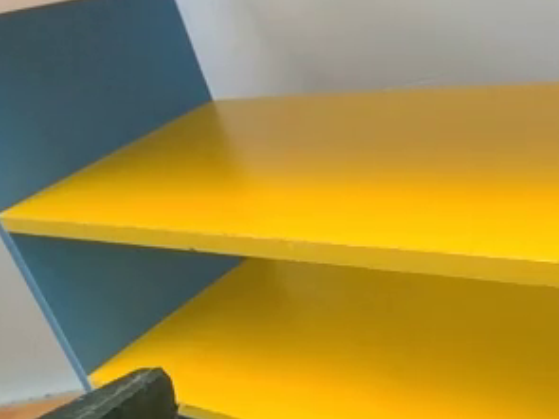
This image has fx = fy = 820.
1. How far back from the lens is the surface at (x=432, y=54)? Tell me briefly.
Maybe 70.7 centimetres.
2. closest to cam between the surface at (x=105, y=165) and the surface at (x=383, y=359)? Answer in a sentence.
I'd say the surface at (x=383, y=359).
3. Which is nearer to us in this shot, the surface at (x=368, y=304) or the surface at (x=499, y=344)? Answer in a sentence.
Pretty sure it's the surface at (x=499, y=344).
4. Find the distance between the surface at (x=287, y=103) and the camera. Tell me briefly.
Somewhere near 59.9 centimetres.
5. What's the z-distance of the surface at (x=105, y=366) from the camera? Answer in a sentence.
It's 62.5 centimetres away.
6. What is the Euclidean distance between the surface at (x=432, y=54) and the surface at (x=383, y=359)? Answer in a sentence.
The distance is about 31.3 centimetres.
